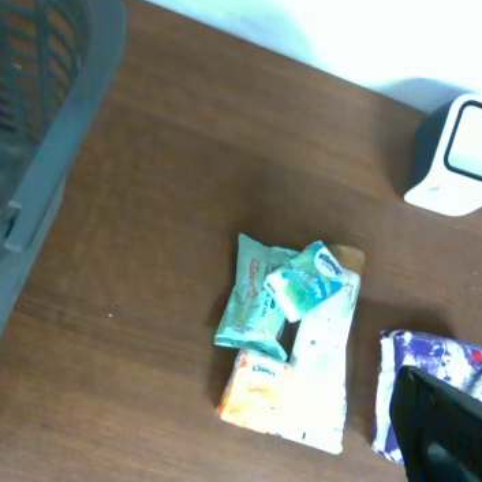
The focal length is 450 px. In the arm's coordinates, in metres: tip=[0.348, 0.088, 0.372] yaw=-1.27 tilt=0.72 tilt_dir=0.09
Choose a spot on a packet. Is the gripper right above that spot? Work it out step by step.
Packet: pixel (251, 322)
Where the gripper would land: (108, 357)
Error right in the picture ≈ 0.144 m
Error up in the picture ≈ 0.036 m
Picture right, in the arm's axes = (cos(yaw), sin(yaw)) = (cos(-1.27), sin(-1.27)) = (0.296, -0.955)
Picture up, in the arm's axes = (-sin(yaw), cos(yaw)) = (0.955, 0.296)
Move = error right × picture right + error up × picture up = 0.144 × (0.296, -0.955) + 0.036 × (0.955, 0.296) = (0.077, -0.127) m
Target = tip + move = (0.348, 0.088) + (0.077, -0.127) = (0.425, -0.039) m
Length of the move = √(0.077² + (-0.127)²) = 0.149 m
Lined up (within 0.02 m)? 0.149 ≥ 0.02, so no
